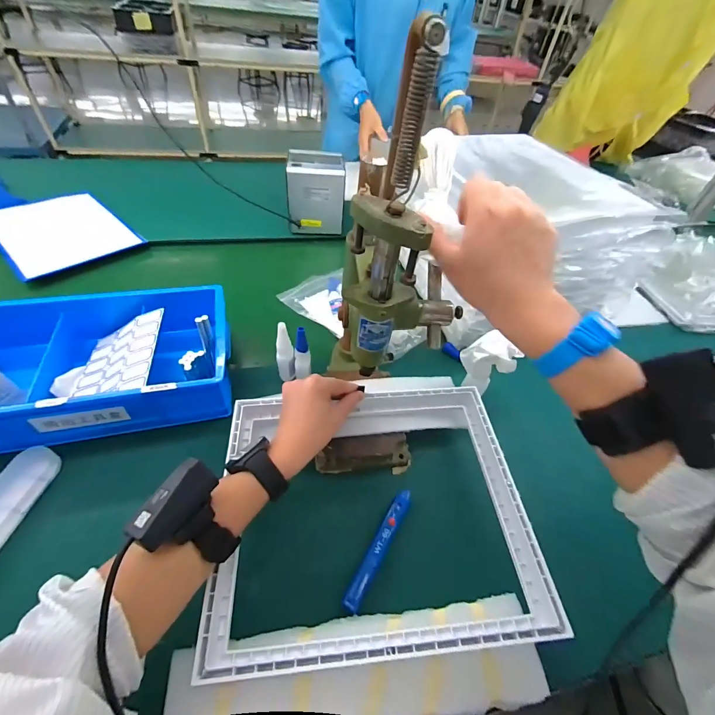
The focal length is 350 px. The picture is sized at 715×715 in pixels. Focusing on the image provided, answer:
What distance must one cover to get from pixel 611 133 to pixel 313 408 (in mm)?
1319

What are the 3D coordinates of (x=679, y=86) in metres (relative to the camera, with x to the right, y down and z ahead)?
(0.860, -0.725, 0.932)

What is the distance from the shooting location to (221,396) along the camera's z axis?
1.511ft

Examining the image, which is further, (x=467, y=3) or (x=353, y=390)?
(x=467, y=3)

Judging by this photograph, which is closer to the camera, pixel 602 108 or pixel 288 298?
pixel 288 298

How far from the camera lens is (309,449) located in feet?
1.257

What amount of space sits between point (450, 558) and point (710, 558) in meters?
0.273

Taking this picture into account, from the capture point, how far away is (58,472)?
0.434 metres

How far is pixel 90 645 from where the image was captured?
0.234 meters

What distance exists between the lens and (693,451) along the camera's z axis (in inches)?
8.29

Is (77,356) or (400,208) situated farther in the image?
(77,356)

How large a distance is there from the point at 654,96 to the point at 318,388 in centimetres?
128.6

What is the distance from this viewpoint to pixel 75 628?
0.237m

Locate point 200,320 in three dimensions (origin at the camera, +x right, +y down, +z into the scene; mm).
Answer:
(-200, -47, 445)

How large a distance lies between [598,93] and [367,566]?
4.408ft

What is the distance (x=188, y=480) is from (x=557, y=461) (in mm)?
461

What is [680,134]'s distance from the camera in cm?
130.7

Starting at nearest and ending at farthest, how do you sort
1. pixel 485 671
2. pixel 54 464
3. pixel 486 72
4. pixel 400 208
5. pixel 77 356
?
pixel 400 208, pixel 485 671, pixel 54 464, pixel 77 356, pixel 486 72

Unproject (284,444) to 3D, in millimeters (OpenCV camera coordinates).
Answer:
(-78, 93, 371)

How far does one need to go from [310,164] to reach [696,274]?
86.0 cm

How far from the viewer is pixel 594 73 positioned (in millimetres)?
974

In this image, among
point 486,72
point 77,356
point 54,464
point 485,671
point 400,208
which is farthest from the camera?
point 486,72

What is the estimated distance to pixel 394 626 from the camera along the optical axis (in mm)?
330
